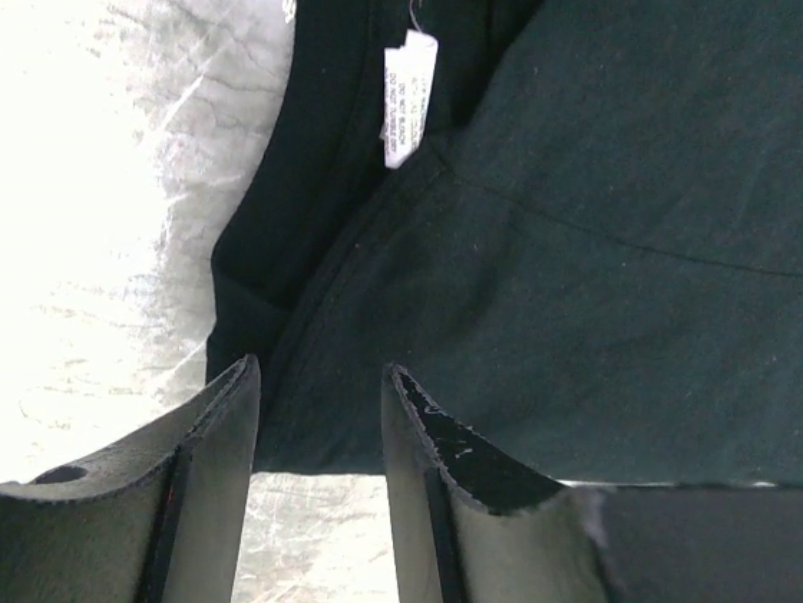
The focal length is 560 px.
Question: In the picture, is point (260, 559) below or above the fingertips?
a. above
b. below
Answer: b

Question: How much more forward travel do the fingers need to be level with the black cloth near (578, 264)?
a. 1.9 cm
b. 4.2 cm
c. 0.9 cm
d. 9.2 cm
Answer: b

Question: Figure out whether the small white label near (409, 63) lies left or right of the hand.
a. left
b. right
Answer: b

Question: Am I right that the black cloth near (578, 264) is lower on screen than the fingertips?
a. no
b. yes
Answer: a

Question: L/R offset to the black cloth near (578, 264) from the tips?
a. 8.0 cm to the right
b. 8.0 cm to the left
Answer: a

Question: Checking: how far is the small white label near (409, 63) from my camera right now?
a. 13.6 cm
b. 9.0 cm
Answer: a

